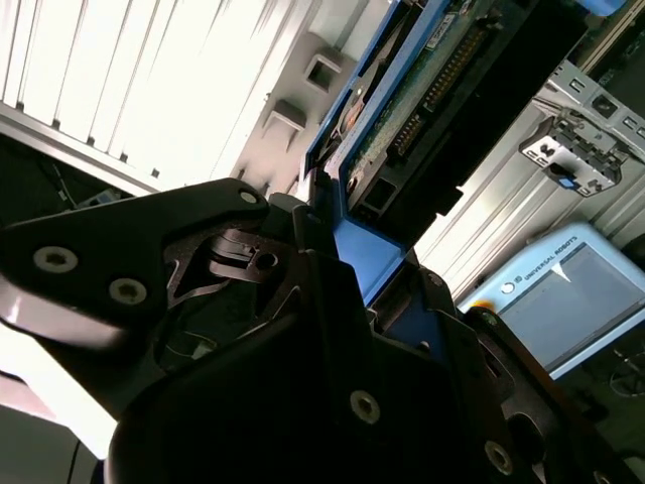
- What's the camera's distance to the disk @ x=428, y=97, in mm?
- In camera coordinates, the disk @ x=428, y=97 has a depth of 119 mm.
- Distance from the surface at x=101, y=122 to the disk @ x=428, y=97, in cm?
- distance from the disk @ x=428, y=97 to the surface at x=101, y=122 is roughly 45.0 cm
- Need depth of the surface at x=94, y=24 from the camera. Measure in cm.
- The surface at x=94, y=24 sits 40.5 cm from the camera.
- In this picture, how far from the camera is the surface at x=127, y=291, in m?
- The estimated depth of the surface at x=127, y=291 from the camera is 0.070 m.
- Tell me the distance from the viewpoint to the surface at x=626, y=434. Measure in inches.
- The surface at x=626, y=434 is at a depth of 79.0 in.
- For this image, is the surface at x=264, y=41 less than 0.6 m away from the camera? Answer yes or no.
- Yes
